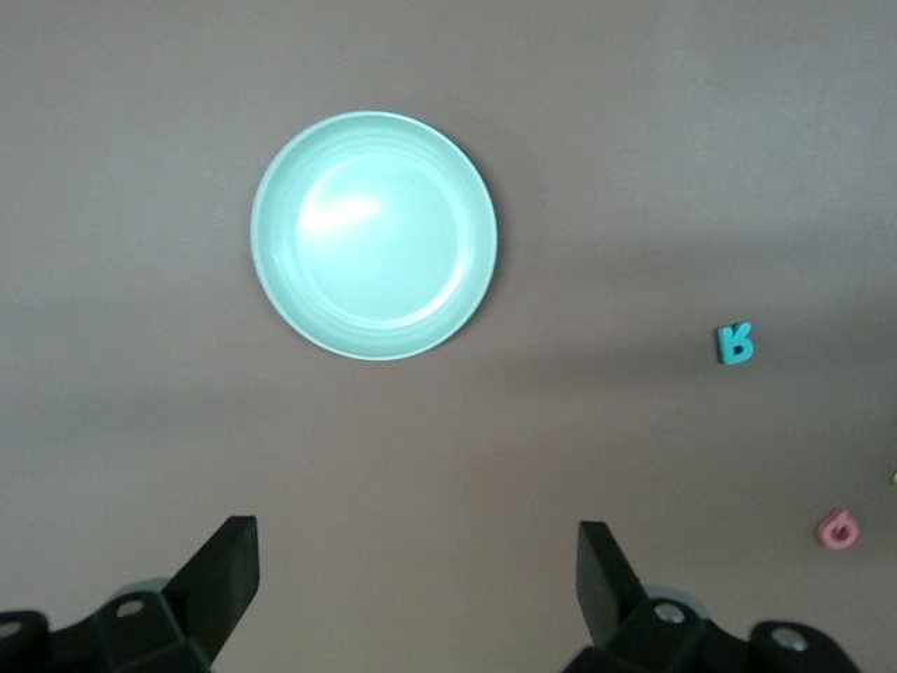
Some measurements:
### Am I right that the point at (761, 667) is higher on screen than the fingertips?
no

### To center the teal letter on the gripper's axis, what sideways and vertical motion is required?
right 25.8 centimetres, up 3.3 centimetres

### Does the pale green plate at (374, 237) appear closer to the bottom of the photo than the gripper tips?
no

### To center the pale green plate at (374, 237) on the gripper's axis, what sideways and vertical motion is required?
left 5.6 centimetres, up 12.4 centimetres

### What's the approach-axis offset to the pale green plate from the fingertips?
30.9 centimetres

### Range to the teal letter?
47.8 centimetres

